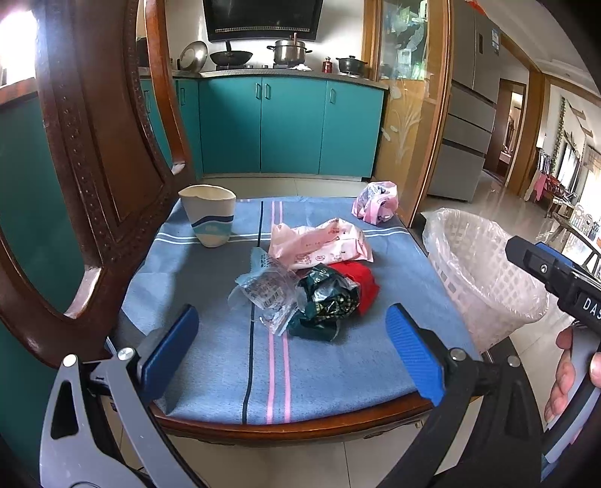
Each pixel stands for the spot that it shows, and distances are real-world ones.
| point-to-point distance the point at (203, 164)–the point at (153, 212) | 148.1 centimetres |
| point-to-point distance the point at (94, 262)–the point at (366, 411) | 29.0 centimetres |
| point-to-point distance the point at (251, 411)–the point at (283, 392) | 3.7 centimetres |
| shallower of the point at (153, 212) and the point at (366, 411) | The point at (366, 411) |
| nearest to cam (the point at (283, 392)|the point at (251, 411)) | The point at (251, 411) |
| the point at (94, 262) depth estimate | 15.7 centimetres |
